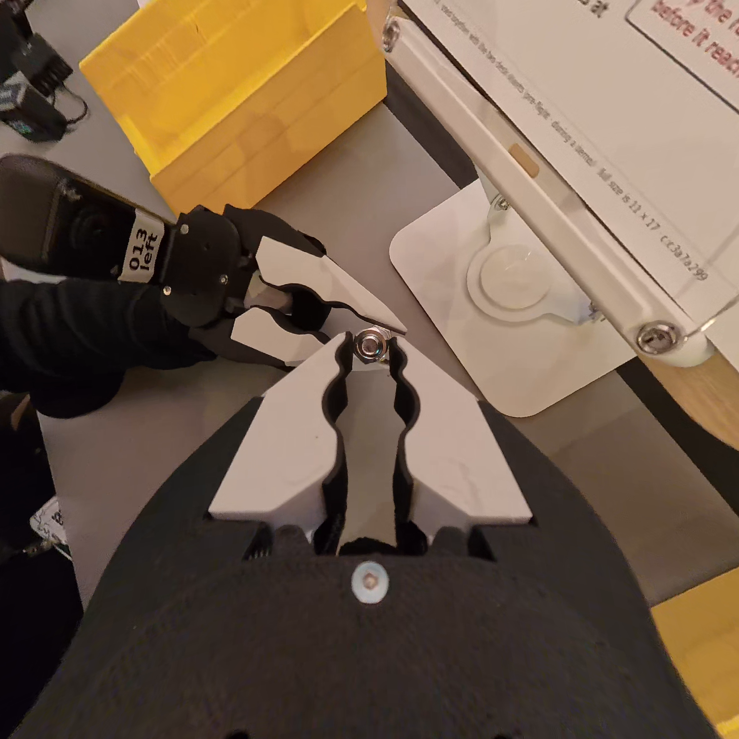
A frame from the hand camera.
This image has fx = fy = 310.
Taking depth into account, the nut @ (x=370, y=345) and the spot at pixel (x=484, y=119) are 12 centimeters apart.
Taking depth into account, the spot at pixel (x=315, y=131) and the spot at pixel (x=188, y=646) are 44 centimeters apart.
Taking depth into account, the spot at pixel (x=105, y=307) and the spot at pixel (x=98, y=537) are 25 centimeters apart.
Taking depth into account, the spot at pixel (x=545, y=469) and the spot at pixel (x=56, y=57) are 93 centimeters apart.
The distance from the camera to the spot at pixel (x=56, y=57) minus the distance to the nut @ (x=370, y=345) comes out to 39 centimeters.
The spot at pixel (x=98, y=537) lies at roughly 34 centimeters from the camera.
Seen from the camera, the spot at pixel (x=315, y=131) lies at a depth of 35 centimeters.
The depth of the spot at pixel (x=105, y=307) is 29 centimeters.
